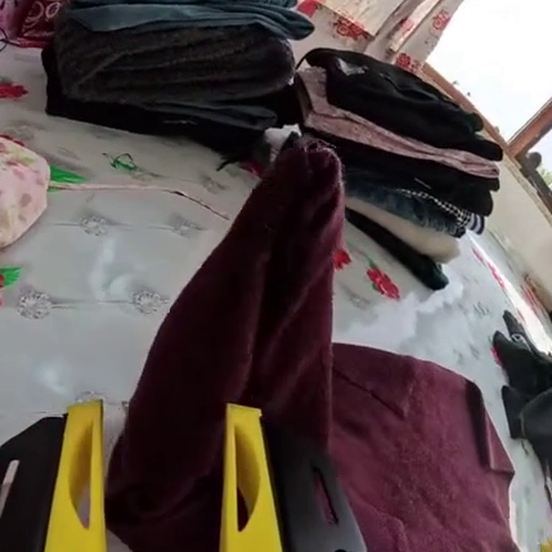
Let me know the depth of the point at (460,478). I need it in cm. 52.2 cm
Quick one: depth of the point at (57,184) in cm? 46.6 cm
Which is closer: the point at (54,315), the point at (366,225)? the point at (54,315)
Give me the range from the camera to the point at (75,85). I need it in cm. 56.8 cm
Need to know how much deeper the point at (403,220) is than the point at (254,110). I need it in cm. 14.5 cm
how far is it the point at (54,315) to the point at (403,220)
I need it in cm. 77.9 cm
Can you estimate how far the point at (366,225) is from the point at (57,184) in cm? 68.8 cm
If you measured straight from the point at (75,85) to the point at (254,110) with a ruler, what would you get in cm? 33.6 cm
